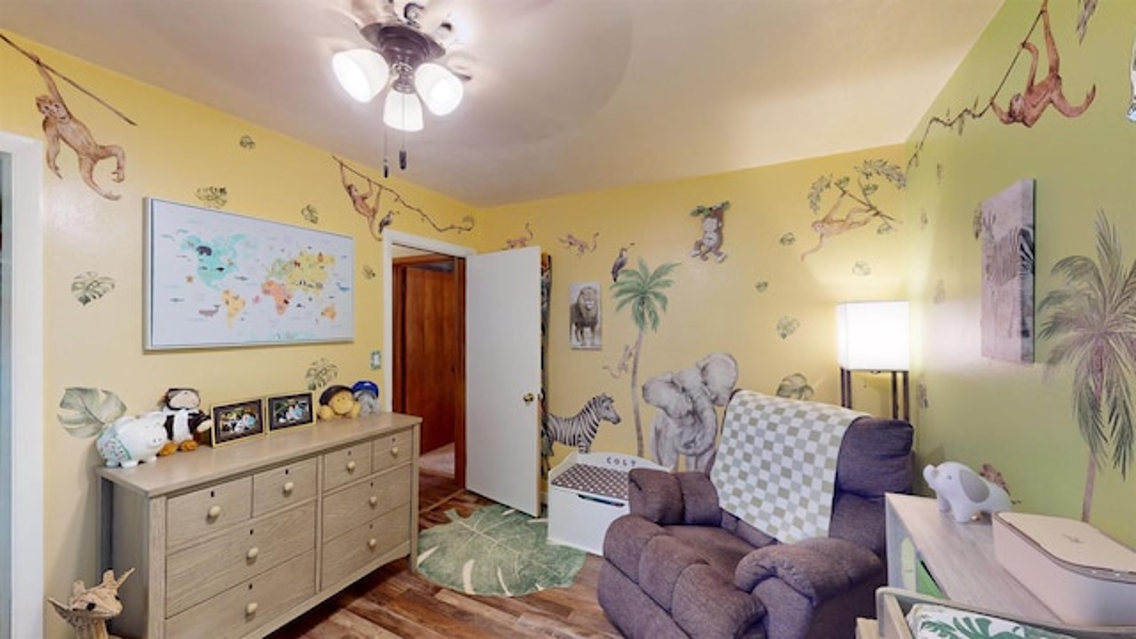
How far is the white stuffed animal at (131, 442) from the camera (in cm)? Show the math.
Edge pixels: (95, 440), (168, 440)
True size ≈ 26.4 cm
Size in the image = 168 - 95 = 73 px
Focal length ≈ 420 px
Depth = focal length · true size / size in the image = 420 · 26.4 / 73 = 151.9 cm
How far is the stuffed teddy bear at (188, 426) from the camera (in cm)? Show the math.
Edge pixels: (185, 387), (185, 451)
True size ≈ 26.1 cm
Size in the image = 451 - 387 = 64 px
Depth = focal length · true size / size in the image = 420 · 26.1 / 64 = 171.3 cm
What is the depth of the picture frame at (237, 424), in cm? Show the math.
Edge pixels: (212, 421), (264, 421)
True size ≈ 23.2 cm
Size in the image = 264 - 212 = 52 px
Depth = focal length · true size / size in the image = 420 · 23.2 / 52 = 187.4 cm
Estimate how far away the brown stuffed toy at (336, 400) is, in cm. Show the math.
Edge pixels: (318, 405), (360, 405)
True size ≈ 23.1 cm
Size in the image = 360 - 318 = 42 px
Depth = focal length · true size / size in the image = 420 · 23.1 / 42 = 231.0 cm
